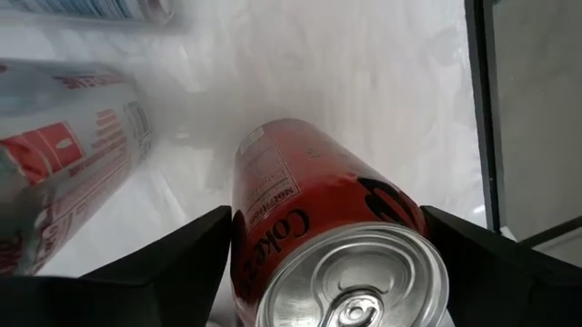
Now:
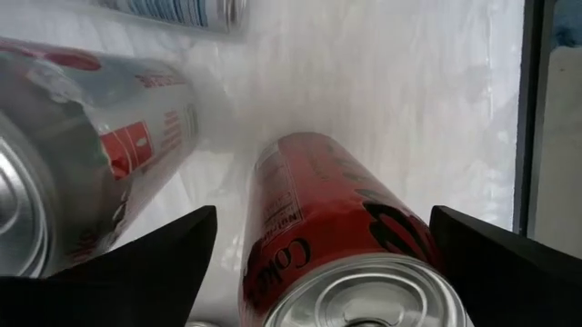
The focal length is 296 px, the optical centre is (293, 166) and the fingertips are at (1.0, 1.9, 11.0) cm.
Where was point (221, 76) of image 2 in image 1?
[165, 70]
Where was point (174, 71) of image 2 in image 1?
[113, 71]
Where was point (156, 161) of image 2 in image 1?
[91, 162]
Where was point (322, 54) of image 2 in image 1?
[266, 33]
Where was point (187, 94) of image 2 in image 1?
[128, 93]
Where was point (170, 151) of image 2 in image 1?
[110, 151]
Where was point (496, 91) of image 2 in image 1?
[463, 52]
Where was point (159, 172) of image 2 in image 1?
[97, 172]
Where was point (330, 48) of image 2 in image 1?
[273, 26]
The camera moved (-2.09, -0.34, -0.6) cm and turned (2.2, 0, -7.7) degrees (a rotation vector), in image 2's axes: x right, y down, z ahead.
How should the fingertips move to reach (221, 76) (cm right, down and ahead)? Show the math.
Match in image 1: (165, 70)
Lens distortion: small
Without the rotation = (165, 70) rotated by (-2.2, 0, 7.7) degrees = (180, 66)
Shift in x = 180 − 221 = -41 px
Pixels from centre = 180 − 293 = -113 px
Depth = (focal length × move right − pixels from centre × move ahead) / shift = (296 × (-2.09) − (-113) × (-0.6)) / (-41) = (-618.64 − 67.8) / (-41) = -686.44 / (-41) = 16.7 cm
Right of the camera = (x − centre x) × depth / focal length = (221 − 293) × 16.7 / 296 = -4.1 cm
Down from the camera = (y − centre y) × depth / focal length = (76 − 166) × 16.7 / 296 = -5.1 cm
From the fingertips = (right, down, depth) − fingertips = (-4.1, -5.1, 16.7) − (1.0, 1.9, 11.0) = (-5.1, -7.0, 5.7) cm
Between the fingers? no
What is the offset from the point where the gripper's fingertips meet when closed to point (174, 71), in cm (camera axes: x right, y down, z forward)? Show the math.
Match in image 1: (113, 71)
Lens distortion: small
Without the rotation = (113, 71) rotated by (-2.2, 0, 7.7) degrees = (129, 61)
Shift in x = 129 − 174 = -45 px
Pixels from centre = 129 − 293 = -164 px
Depth = (focal length × move right − pixels from centre × move ahead) / shift = (296 × (-2.09) − (-164) × (-0.6)) / (-45) = (-618.64 − 98.4) / (-45) = -717.04 / (-45) = 15.9 cm
Right of the camera = (x − centre x) × depth / focal length = (174 − 293) × 15.9 / 296 = -6.4 cm
Down from the camera = (y − centre y) × depth / focal length = (71 − 166) × 15.9 / 296 = -5.1 cm
From the fingertips = (right, down, depth) − fingertips = (-6.4, -5.1, 15.9) − (1.0, 1.9, 11.0) = (-7.4, -7.0, 4.9) cm
Between the fingers? no
